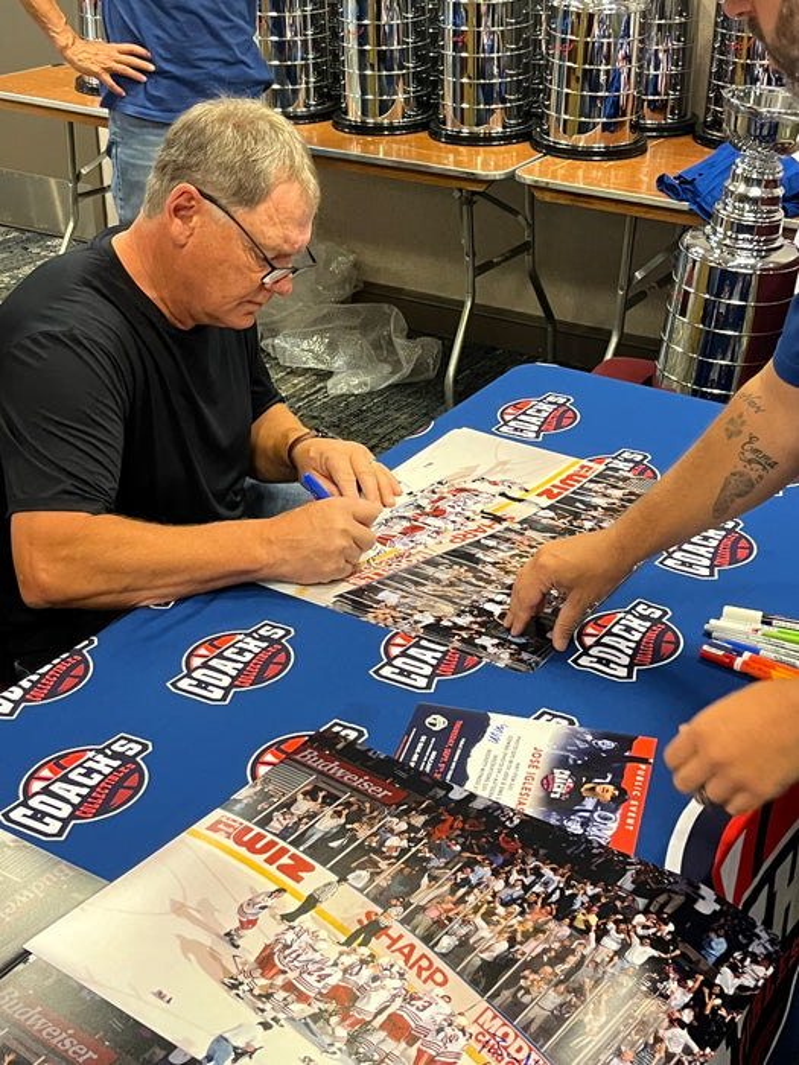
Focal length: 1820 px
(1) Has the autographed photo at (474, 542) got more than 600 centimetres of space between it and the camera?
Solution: no
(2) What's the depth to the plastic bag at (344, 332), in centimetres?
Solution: Its depth is about 468.7 centimetres.
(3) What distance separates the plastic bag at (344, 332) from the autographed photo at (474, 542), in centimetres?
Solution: Just about 238.0 centimetres.
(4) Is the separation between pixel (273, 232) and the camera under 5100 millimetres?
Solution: yes
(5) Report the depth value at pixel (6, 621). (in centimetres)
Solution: I'd estimate 252.1 centimetres.
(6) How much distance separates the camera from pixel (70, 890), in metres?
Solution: 1.932 metres from the camera.
